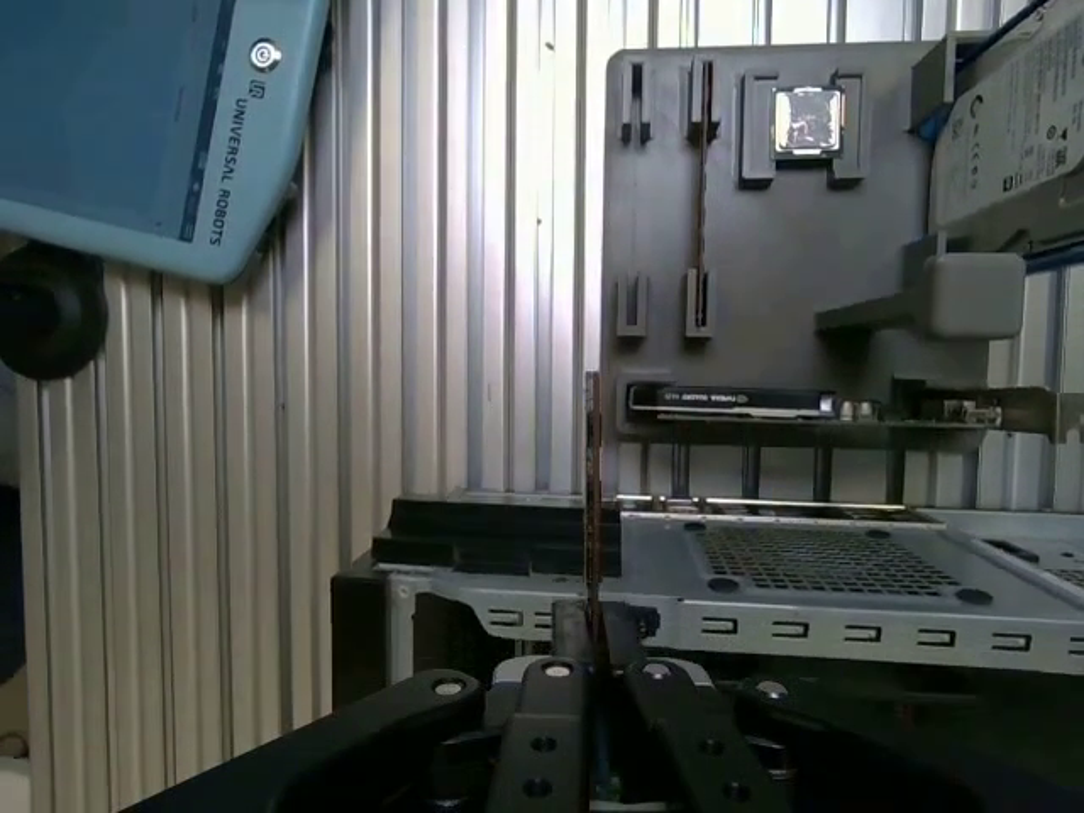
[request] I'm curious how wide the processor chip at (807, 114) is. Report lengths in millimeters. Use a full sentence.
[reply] The true width of the processor chip at (807, 114) is 35 mm.
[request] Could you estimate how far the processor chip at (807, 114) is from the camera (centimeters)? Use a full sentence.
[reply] The processor chip at (807, 114) appears at a camera distance of 34 cm.
